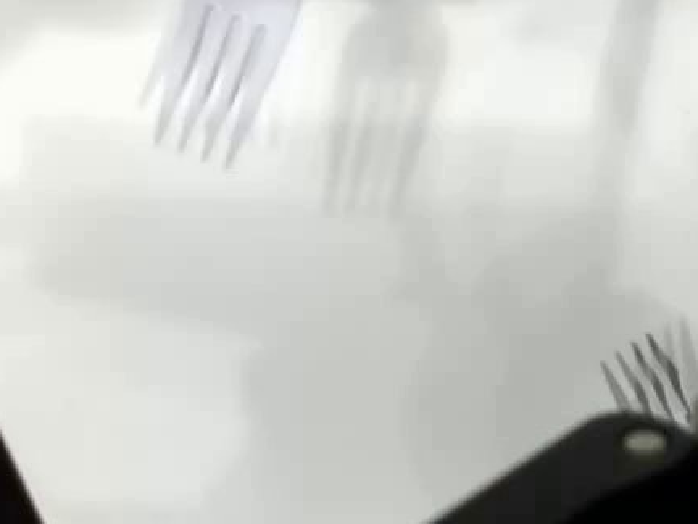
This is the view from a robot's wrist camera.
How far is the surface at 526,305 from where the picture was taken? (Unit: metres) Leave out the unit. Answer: 0.343
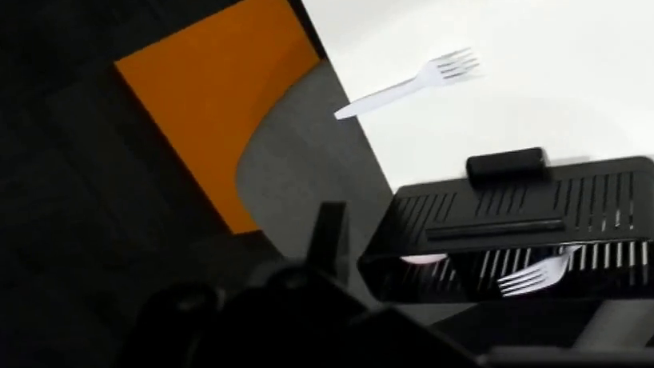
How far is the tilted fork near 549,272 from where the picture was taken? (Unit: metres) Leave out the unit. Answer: 0.447
